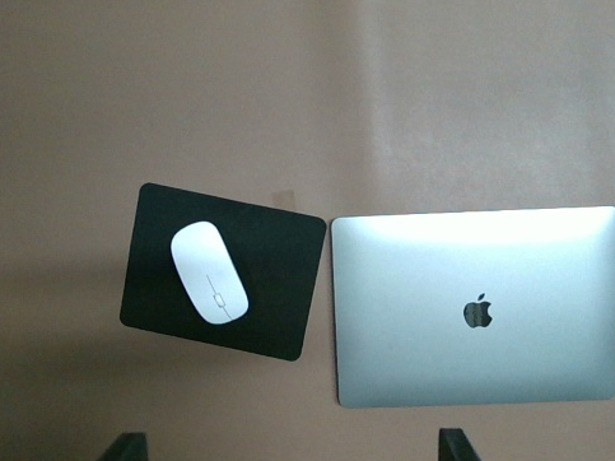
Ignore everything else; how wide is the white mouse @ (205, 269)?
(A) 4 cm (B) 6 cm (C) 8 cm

B

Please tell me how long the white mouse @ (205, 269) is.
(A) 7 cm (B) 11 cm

B

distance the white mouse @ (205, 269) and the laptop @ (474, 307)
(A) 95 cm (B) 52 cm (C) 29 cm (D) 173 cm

C

